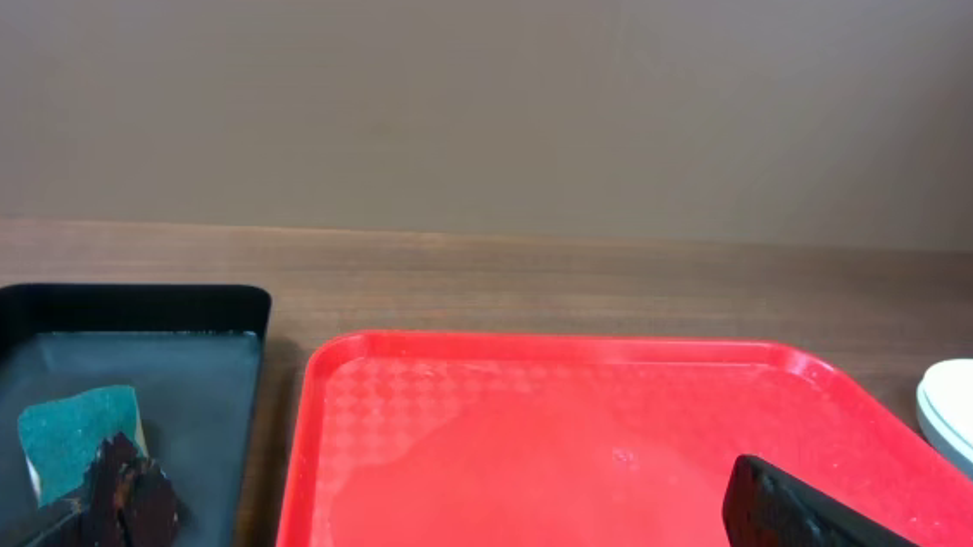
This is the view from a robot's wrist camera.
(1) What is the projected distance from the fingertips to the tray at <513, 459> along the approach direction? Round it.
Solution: 19 centimeters
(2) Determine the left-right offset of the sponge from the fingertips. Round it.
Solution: left 19 centimeters
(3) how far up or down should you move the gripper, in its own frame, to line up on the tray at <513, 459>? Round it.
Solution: down 17 centimeters
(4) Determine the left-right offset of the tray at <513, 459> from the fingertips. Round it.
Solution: right 4 centimeters
